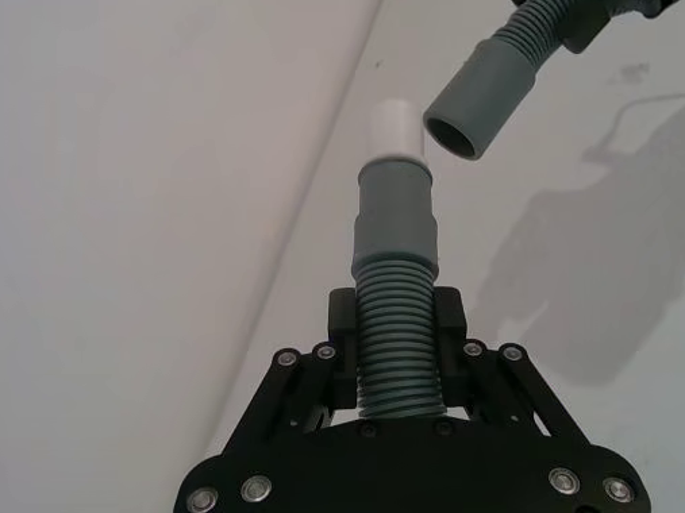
**What is the distance between the camera and the spigot near (396, 132)?**
about 16.5 cm

**What is the distance between the camera and point (56, 405)?**
about 34.2 cm

**What is the distance between the camera and point (318, 446)?**
about 10.0 cm

**What is the distance between the camera and point (142, 471)?**
about 37.3 cm

